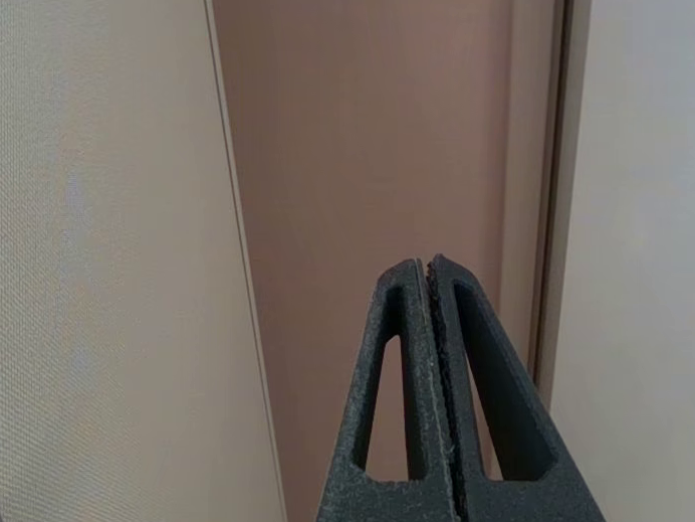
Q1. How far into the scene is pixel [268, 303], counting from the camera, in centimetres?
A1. Somewhere near 64.5 centimetres.

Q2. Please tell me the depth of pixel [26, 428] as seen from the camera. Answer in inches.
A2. Close to 7.5 inches.

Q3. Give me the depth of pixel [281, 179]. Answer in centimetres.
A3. The camera is 59.3 centimetres from pixel [281, 179].

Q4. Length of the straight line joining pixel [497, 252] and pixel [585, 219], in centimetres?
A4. 8.7 centimetres

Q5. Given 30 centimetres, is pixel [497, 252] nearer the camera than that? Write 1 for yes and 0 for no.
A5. 0

